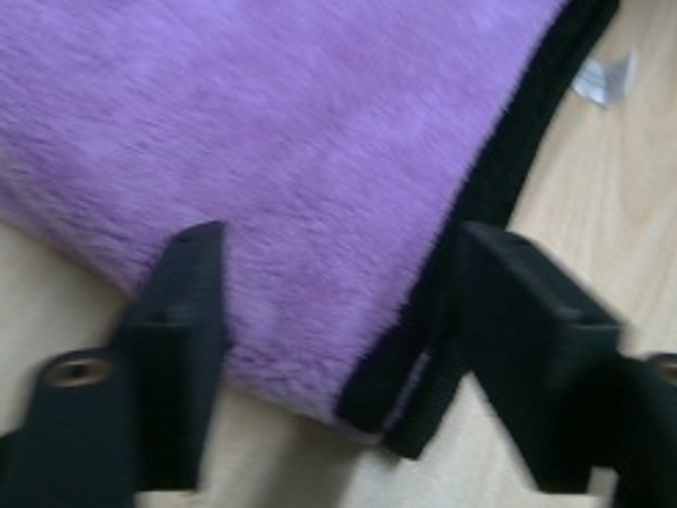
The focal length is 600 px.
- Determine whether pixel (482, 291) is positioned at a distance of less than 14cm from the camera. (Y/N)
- Y
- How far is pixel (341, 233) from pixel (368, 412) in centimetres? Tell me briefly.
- approx 4.0cm
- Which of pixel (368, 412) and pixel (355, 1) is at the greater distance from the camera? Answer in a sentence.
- Pixel (355, 1) lies farther out.
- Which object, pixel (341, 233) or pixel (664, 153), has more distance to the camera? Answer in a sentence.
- Pixel (664, 153) is the more distant one.
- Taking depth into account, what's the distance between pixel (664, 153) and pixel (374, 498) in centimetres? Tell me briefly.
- Around 14.9cm.
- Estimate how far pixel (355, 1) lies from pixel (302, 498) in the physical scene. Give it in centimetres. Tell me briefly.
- ~13.7cm
